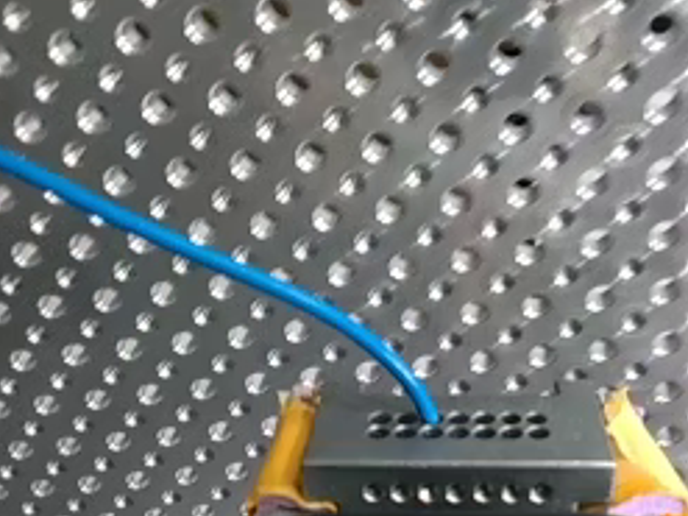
line length point (572, 400) to the grey connector near (460, 456):
2.1 centimetres
nearer item, point (572, 400) vs point (499, 165):
point (572, 400)
est. distance point (40, 154) to point (380, 20):
11.1 centimetres
the grey connector near (460, 456) depth from viewpoint:
10.8 centimetres
point (527, 324) depth estimate:
26.7 centimetres
depth to point (324, 500):
11.2 centimetres
estimated depth of point (380, 20):
22.7 centimetres
